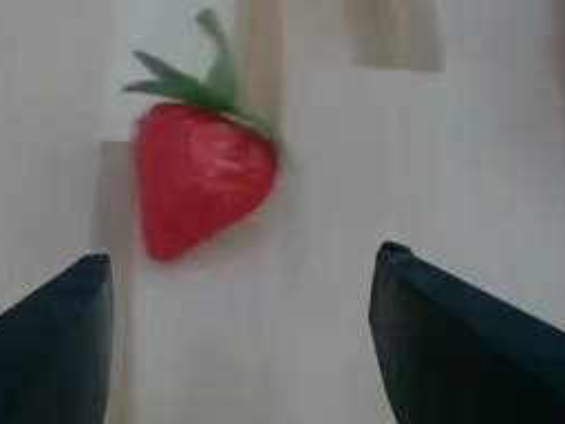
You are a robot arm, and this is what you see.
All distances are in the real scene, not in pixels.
What's the length of the vector from point (x=495, y=193) to point (x=380, y=160)? A rough figure will do. Write numbers in words. Answer: Twenty-eight millimetres
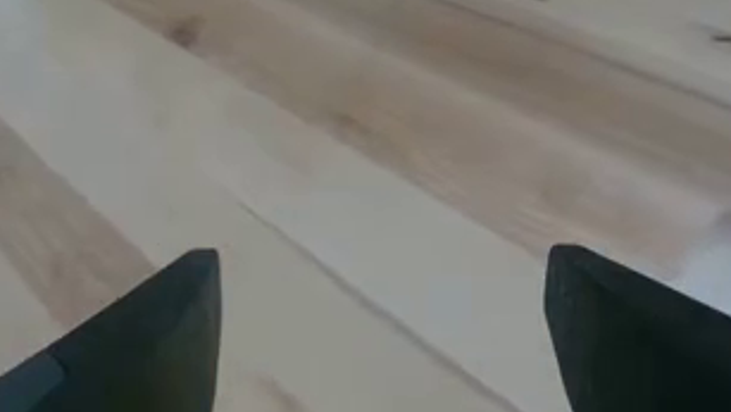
What's the length of the vector from point (x=701, y=139) to point (x=129, y=77)? A rough figure will do. Write numbers in words. Answer: Two hundred seventy-three millimetres
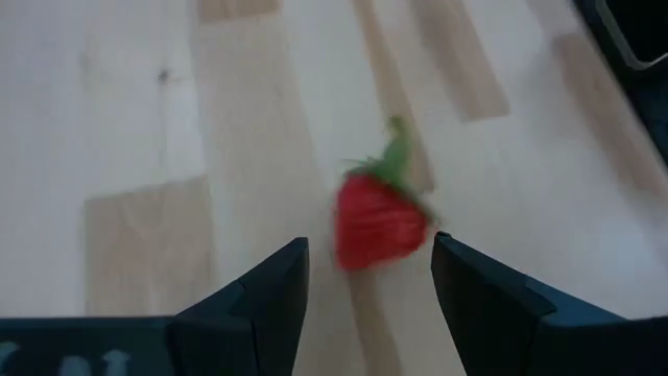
What's the length of the vector from point (x=161, y=280) to point (x=544, y=80)? A rough figure will do. Write numbers in words. Answer: One hundred seventy-seven millimetres
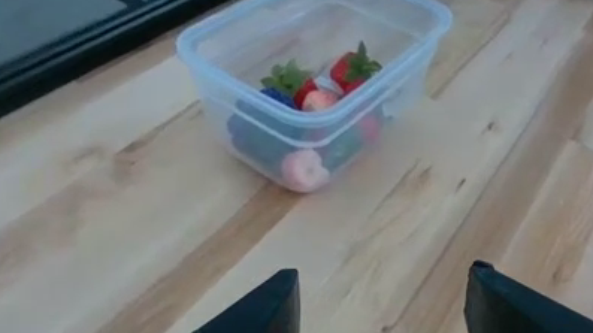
What's the length of the vector from point (x=511, y=241) to point (x=308, y=260)? A rough figure will do. Write numbers in words. Answer: One hundred thirty-six millimetres
